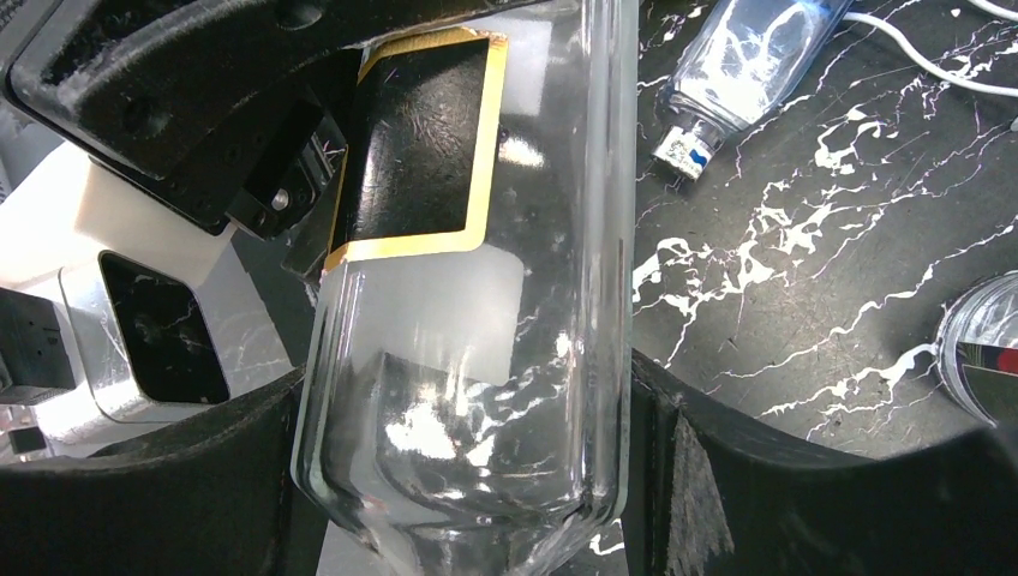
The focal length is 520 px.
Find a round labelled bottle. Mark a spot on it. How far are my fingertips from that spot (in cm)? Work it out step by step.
Where the fingertips would meet: pixel (482, 355), depth ≈ 14.9 cm
Round labelled bottle: pixel (461, 450), depth ≈ 9.2 cm
Ahead = object depth − fingertip depth = 9.2 − 14.9 = -5.7 cm
Right of the fingertips ≈ -0.1 cm
Down from the fingertips ≈ 1.0 cm
Total distance = √(ahead² + right² + down²) = √((-5.7)² + (-0.1)² + 1.0²) = 5.8 cm
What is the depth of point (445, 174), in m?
0.103
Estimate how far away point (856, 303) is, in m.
0.319
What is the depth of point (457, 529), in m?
0.091
